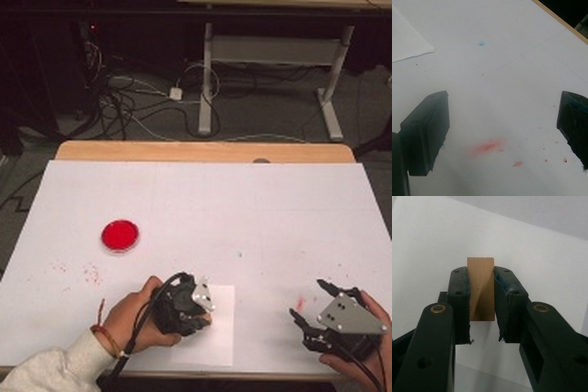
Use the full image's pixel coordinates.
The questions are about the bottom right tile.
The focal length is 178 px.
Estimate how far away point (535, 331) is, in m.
0.068
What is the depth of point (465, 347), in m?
0.117
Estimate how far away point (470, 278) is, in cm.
10.2
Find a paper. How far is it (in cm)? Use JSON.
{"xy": [550, 265], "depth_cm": 12.1}
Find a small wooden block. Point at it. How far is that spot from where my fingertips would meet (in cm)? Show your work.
Where the fingertips would meet: at (479, 286), depth ≈ 10.8 cm
Small wooden block: at (480, 288), depth ≈ 10.2 cm
Ahead = object depth - fingertip depth = 10.2 - 10.8 = -0.6 cm
Right of the fingertips ≈ 0.1 cm
Down from the fingertips ≈ 0.2 cm
Total distance = sqrt(ahead^2 + right^2 + down^2) = sqrt((-0.6)^2 + 0.1^2 + 0.2^2) = 0.6 cm
